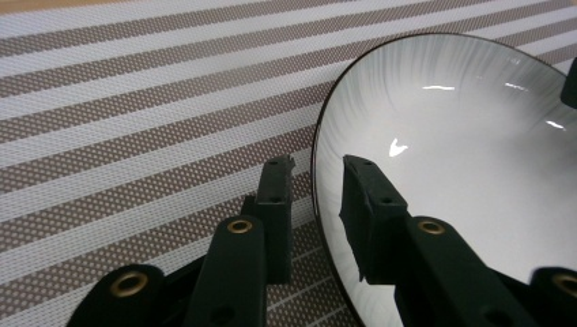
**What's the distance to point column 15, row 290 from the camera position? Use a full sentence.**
Point column 15, row 290 sits 0.104 metres from the camera.

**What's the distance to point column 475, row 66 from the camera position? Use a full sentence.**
Point column 475, row 66 sits 0.164 metres from the camera.

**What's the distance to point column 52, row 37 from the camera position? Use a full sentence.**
Point column 52, row 37 sits 0.146 metres from the camera.

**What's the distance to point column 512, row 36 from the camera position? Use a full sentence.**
Point column 512, row 36 sits 0.217 metres from the camera.

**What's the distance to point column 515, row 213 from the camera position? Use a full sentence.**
Point column 515, row 213 sits 0.150 metres from the camera.

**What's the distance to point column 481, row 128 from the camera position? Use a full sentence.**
Point column 481, row 128 sits 0.166 metres from the camera.

